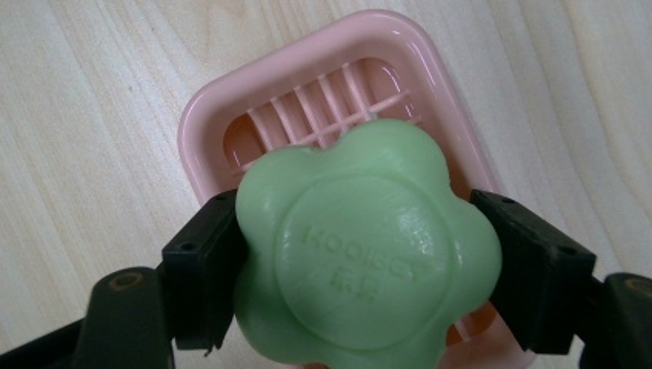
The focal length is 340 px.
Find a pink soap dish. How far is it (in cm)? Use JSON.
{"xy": [360, 73], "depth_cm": 11.3}
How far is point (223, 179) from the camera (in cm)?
10.6
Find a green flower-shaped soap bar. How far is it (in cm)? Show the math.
Position in the image: (372, 265)
Edge pixels: (249, 244), (497, 244)
Span in the image = 497 - 249 = 248 px
True span: about 5.2 cm
Depth = focal length * true span / span in the image = 340 * 5.2 / 248 = 7.1 cm
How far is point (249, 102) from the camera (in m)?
0.103
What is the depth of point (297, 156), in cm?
7.3
